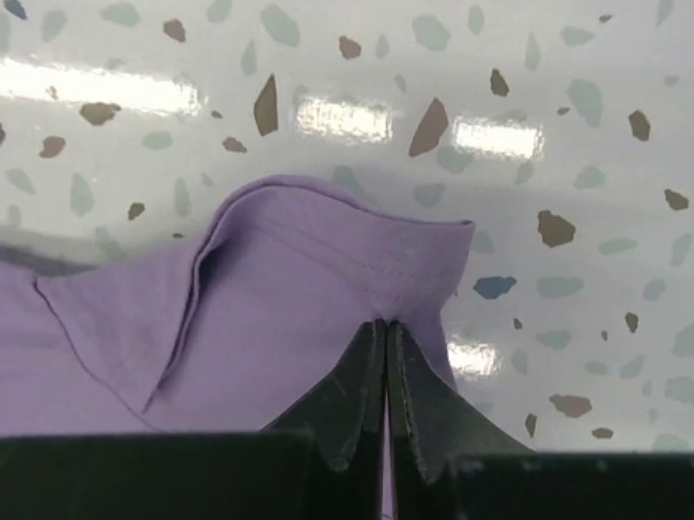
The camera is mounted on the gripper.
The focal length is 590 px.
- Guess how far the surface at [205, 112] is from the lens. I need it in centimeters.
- approx. 27.5 cm
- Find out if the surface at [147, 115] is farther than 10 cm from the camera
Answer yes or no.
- yes
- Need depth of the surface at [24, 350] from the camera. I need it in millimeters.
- approx. 296 mm
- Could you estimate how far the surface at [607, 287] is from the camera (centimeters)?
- approx. 26.9 cm
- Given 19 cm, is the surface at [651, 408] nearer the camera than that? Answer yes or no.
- no
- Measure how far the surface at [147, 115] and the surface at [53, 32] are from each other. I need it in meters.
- approx. 0.055 m
